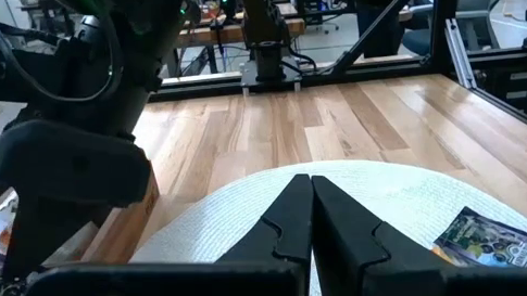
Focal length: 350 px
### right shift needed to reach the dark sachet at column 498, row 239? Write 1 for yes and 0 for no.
1

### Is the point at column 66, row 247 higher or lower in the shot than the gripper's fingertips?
lower

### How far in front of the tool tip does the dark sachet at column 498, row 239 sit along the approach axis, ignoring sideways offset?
approx. 0.154 m

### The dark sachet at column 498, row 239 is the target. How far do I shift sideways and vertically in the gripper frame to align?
right: 0.173 m, down: 0.131 m

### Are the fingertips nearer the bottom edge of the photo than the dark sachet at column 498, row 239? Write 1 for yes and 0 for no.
0

